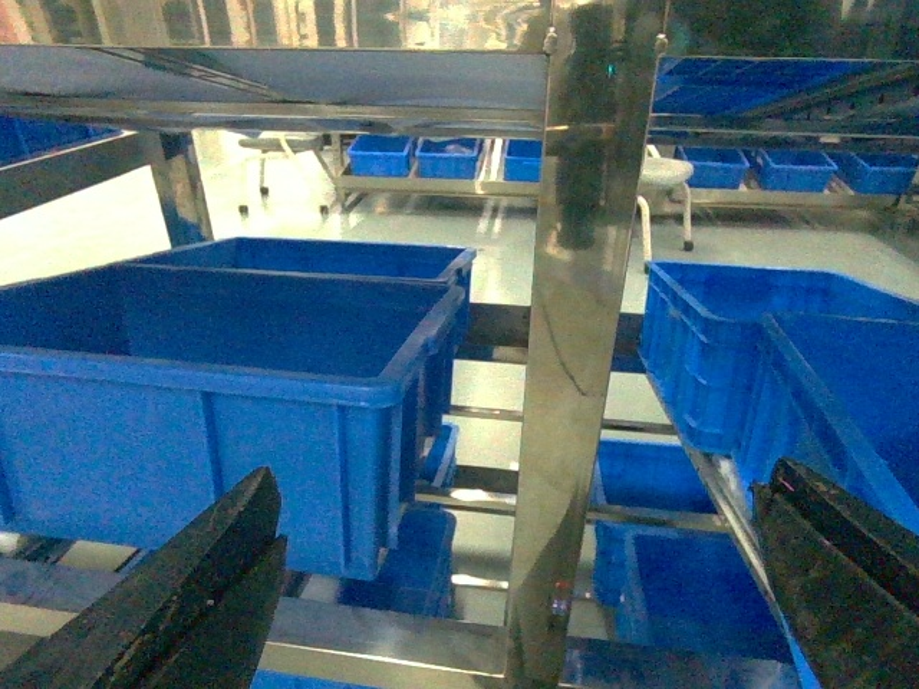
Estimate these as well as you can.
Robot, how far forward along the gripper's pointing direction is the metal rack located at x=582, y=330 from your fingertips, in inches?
5.9 in
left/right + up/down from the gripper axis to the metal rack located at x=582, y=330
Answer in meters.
right 0.041 m, down 0.049 m
